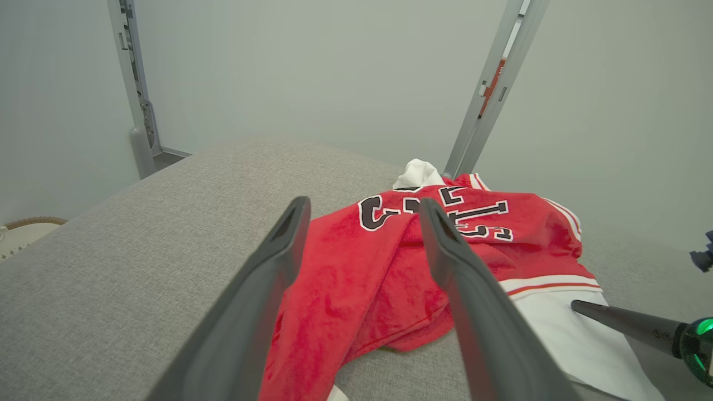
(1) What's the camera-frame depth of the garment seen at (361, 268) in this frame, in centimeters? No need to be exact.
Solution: Approximately 20 centimeters
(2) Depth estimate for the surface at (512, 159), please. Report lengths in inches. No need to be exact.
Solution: Approximately 29 inches
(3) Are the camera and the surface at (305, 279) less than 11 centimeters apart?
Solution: No
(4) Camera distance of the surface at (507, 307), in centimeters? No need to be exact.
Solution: Approximately 6 centimeters
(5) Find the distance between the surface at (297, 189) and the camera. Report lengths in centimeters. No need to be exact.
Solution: Approximately 35 centimeters
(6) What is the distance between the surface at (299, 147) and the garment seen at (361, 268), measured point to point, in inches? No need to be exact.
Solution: Approximately 13 inches
